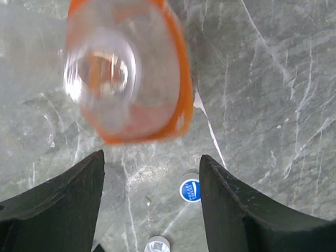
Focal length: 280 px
<question>Please report the left/right offset of the blue cap at (189, 189) from the gripper. No need to be exact.</question>
<answer>Right: 3 cm</answer>
<question>How far must the fingertips go to be at the white cap at (157, 248)? No need to be exact.</question>
<answer>24 cm</answer>
<question>In the direction the fingers point, how far is the blue cap at (189, 189) ahead of the jaws? No need to be exact.</question>
<answer>6 cm</answer>
